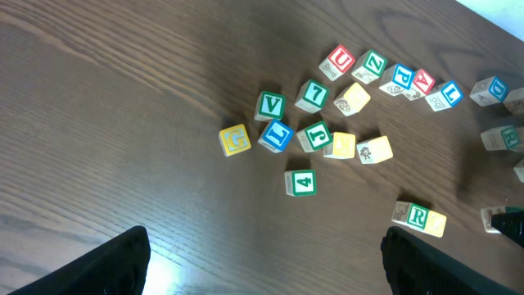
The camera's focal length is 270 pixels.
Q1. What's the fingertip-to-target distance if the target is the yellow cube @ (350, 102)?
A1. 11.5 in

Q2. What two moves in the plane at right angles to the fingers would put the TCP in line with the block @ (339, 61)?
A2. right 3.9 in; up 0.8 in

Q3. Left/right offset of the blue-lettered cube @ (277, 133) with respect to the end effector?
A3. right 0.6 in

Q4. What's the forward offset of the blue-lettered cube @ (277, 133) from the fingertips along the tool axis?
A4. 8.9 in

Q5. The block @ (339, 61) — how far ahead of the fingertips along the approach axis?
A5. 11.6 in

